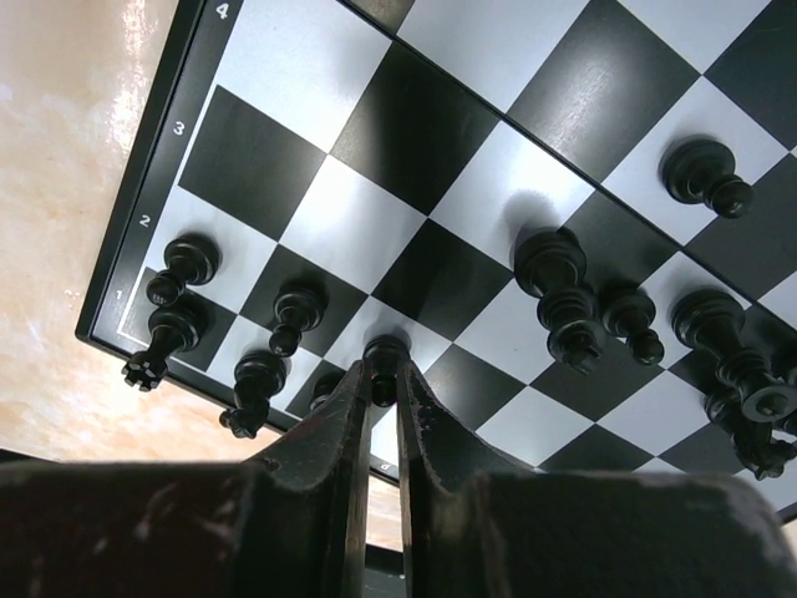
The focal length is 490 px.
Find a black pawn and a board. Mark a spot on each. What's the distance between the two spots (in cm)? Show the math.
Black pawn: at (699, 171), depth ≈ 11.3 cm
Board: at (369, 148), depth ≈ 12.6 cm
Gap across the image ≈ 7.9 cm
Depth gap = 12.6 − 11.3 = 1.3 cm
Total distance = √(gap across the image² + depth gap²) = √(7.9² + 1.3²) = 8.0 cm
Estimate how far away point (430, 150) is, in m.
0.12
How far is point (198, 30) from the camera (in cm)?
11.3
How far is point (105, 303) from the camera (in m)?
0.16
